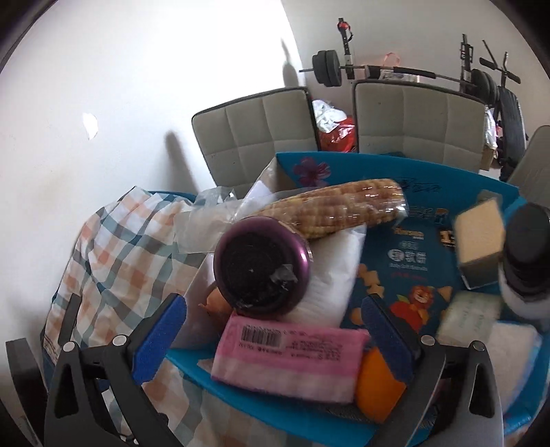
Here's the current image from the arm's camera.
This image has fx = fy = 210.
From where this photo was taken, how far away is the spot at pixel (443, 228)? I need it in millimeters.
178 millimeters.
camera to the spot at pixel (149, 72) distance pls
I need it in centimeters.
47.1 centimeters.
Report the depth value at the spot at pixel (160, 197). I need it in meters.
0.456 meters.
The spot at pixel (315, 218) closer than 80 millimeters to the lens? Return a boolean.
False
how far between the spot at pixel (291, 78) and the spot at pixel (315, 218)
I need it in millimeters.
1687 millimeters.
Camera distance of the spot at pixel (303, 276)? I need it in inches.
5.3 inches.
